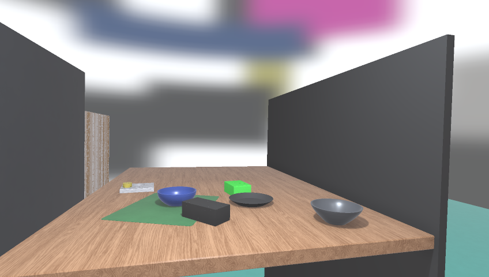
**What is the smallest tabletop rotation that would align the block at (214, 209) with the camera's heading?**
55°

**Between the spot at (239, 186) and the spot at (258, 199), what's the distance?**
7.9 cm

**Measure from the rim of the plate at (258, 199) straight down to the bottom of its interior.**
1.3 cm

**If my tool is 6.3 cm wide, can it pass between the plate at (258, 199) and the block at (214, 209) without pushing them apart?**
yes

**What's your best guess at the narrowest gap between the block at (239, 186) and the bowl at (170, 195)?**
12.9 cm

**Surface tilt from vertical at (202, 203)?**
89°

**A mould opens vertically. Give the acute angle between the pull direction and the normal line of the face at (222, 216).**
90°

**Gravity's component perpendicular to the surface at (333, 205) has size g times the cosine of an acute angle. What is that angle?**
52°

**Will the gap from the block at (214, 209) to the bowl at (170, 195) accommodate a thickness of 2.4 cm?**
yes

